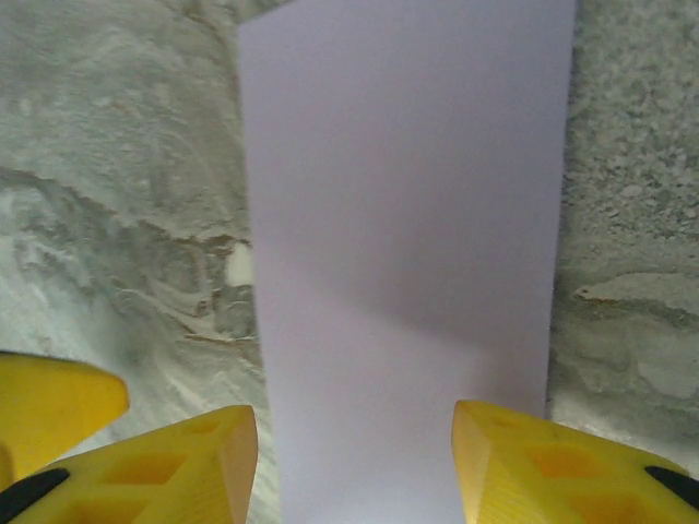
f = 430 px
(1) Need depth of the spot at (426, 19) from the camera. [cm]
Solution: 10.1 centimeters
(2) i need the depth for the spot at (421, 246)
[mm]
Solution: 115 millimeters
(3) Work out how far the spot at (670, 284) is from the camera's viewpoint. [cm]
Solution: 8.5 centimeters
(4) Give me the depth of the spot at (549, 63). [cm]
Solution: 8.9 centimeters
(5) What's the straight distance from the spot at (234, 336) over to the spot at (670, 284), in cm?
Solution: 14.0 centimeters
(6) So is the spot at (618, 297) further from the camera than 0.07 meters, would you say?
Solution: Yes
